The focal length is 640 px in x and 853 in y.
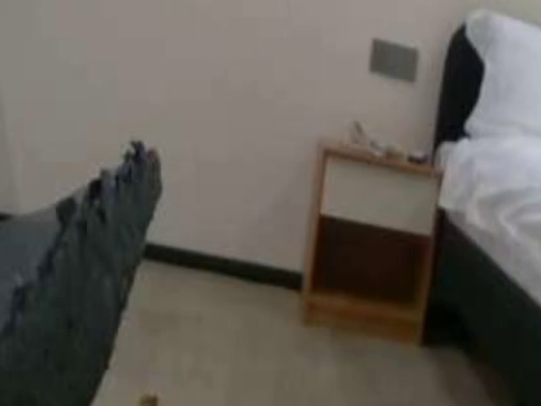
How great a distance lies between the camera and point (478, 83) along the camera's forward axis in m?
2.129

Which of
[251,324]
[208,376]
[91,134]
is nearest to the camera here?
[208,376]

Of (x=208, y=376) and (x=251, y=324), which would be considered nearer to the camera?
(x=208, y=376)

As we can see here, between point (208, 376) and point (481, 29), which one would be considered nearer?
point (208, 376)

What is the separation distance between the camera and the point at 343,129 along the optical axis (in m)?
2.300

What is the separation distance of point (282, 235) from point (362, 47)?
1.949 ft

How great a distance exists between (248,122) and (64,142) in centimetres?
63.8

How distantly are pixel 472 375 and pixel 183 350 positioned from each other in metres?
0.861

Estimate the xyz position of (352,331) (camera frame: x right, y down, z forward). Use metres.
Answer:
(0.276, 0.315, 2.066)

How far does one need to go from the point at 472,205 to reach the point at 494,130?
20.55 inches

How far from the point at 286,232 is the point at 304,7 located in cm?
61.8

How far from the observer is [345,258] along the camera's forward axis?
2088 mm

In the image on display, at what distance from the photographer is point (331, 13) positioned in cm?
225.5

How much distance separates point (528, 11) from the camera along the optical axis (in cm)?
221.7

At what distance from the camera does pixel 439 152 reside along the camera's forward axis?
2.154 m

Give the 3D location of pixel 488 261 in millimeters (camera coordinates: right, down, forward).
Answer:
(579, 116, 1605)

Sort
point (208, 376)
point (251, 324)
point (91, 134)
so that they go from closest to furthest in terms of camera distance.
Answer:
point (208, 376)
point (251, 324)
point (91, 134)

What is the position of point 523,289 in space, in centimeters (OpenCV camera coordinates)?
(56.8, 14.7, 134.7)

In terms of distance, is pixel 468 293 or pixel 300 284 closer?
pixel 468 293

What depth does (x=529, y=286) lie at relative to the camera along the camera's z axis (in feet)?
4.263

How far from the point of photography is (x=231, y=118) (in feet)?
7.556

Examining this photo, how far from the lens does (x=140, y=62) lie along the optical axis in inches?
90.33

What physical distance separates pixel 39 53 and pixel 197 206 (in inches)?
26.16
